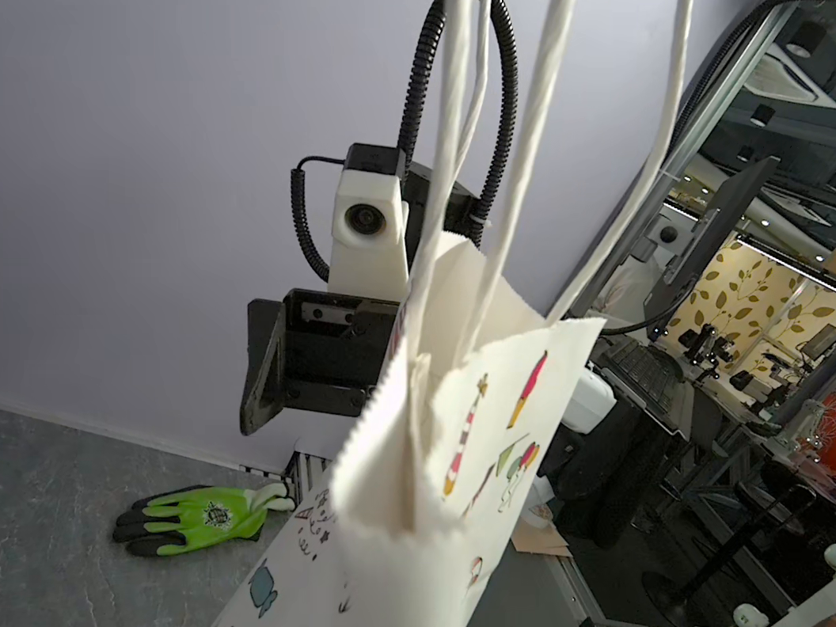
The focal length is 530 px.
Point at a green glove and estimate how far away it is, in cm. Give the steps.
Pixel: (180, 522)
Endpoints: (113, 536), (288, 498)
Apparent span = sqrt((288 - 113)^2 + (536 - 498)^2) = 179 px
Actual span ≈ 23.2 cm
Distance from the camera = focal length * actual span / apparent span = 530 * 23.2 / 179 = 68.7 cm
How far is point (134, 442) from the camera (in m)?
0.749
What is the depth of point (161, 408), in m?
0.765
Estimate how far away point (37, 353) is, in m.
0.694
